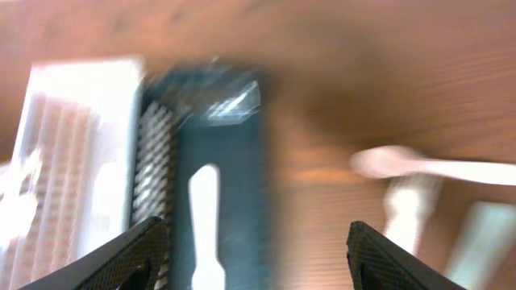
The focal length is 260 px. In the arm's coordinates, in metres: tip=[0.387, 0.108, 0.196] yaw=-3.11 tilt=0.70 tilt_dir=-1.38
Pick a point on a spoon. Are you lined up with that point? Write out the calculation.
Spoon: at (385, 161)
Where the gripper would land if it went straight down: (281, 223)
Error right in the image ≈ 0.121 m
Error up in the image ≈ 0.068 m
Image right, in the arm's axes = (cos(yaw), sin(yaw)) = (cos(-3.11), sin(-3.11)) = (-1.000, -0.032)
Image up, in the arm's axes = (-sin(yaw), cos(yaw)) = (0.032, -1.000)
Move = error right × image right + error up × image up = 0.121 × (-1.000, -0.032) + 0.068 × (0.032, -1.000) = (-0.119, -0.072) m
Target = tip + move = (0.387, 0.108) + (-0.119, -0.072) = (0.268, 0.036) m
Length of the move = √((-0.119)² + (-0.072)²) = 0.139 m
Lined up (within 0.02 m)? 0.139 ≥ 0.02, so no
